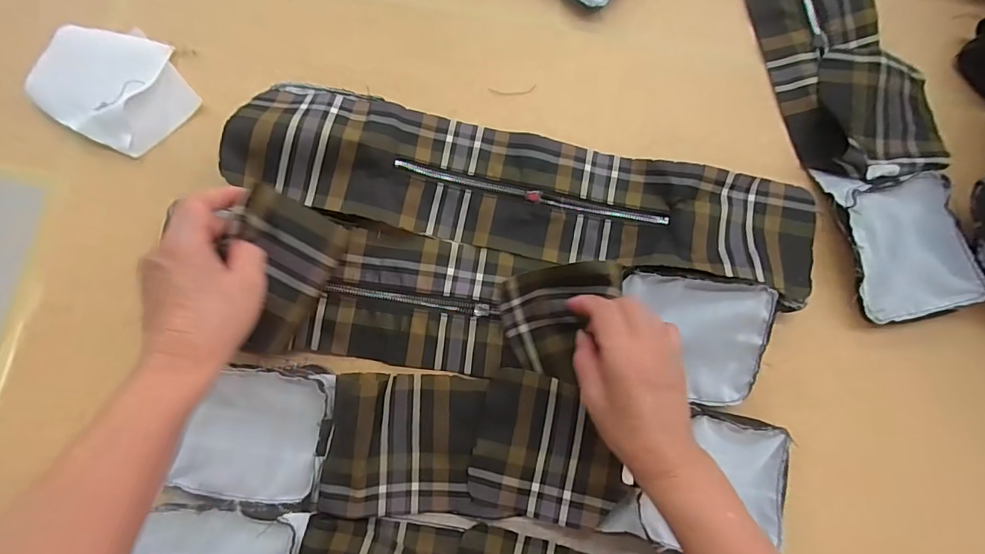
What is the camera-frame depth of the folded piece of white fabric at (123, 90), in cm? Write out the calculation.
Edge pixels: (45, 48), (185, 121)
True span across the view ~ 15.3 cm
Span in pixels = sqrt((185 - 45)**2 + (121 - 48)**2) = 158 px
Focal length ~ 470 px
Distance = focal length * true span / span in pixels = 470 * 15.3 / 158 = 45.5 cm
